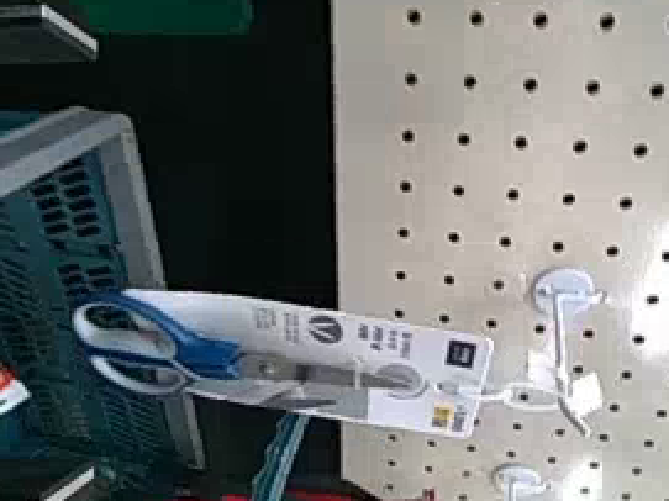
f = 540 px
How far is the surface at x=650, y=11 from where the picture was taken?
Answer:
234 mm
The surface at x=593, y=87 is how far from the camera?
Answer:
257 mm
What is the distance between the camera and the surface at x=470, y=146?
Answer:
278 mm
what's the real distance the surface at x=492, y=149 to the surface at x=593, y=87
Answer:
56 mm
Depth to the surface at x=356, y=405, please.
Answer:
270 mm
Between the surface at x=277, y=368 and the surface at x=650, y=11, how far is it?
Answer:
241 mm
